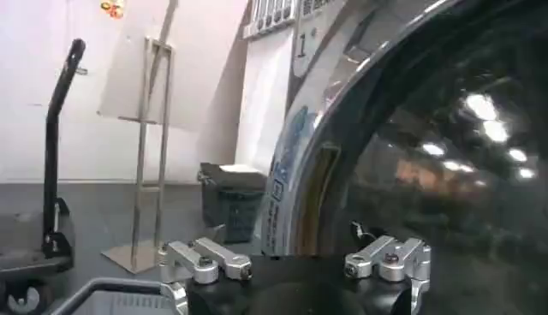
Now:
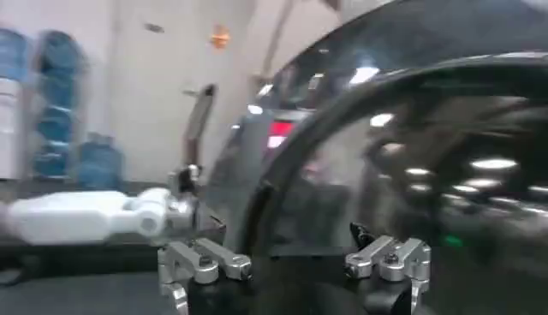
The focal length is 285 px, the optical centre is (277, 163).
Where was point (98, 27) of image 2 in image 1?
out of view
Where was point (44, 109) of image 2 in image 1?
out of view
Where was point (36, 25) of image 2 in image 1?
out of view
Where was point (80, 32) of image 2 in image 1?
out of view
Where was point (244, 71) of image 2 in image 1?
[137, 35]
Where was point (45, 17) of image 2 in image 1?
out of view
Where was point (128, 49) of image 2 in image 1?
out of view
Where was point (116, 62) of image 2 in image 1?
out of view
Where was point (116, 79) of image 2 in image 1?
out of view
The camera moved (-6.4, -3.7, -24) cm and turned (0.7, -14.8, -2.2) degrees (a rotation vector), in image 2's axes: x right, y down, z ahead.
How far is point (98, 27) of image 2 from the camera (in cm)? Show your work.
Match in image 1: out of view, so can't triangulate
Depth: about 228.7 cm
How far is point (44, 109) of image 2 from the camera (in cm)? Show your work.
Match in image 1: out of view, so can't triangulate
Depth: about 213.3 cm
